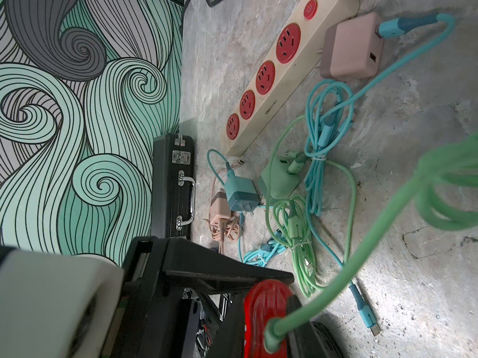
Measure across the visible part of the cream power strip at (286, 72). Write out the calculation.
Actual span ≈ 5.3 cm
Opposite edges: (265, 56), (299, 83)
Span in pixels = √((299 − 265)² + (83 − 56)²) = 43 px
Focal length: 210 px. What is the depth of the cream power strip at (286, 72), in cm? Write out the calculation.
Distance = focal length × actual span ÷ span in pixels = 210 × 5.3 ÷ 43 = 25.9 cm
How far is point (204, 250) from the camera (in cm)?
13.5
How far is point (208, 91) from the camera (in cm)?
47.3
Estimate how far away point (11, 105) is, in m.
0.48
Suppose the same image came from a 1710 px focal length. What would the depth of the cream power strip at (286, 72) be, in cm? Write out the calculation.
Distance = focal length × actual span ÷ span in pixels = 1710 × 5.3 ÷ 43 = 210.8 cm
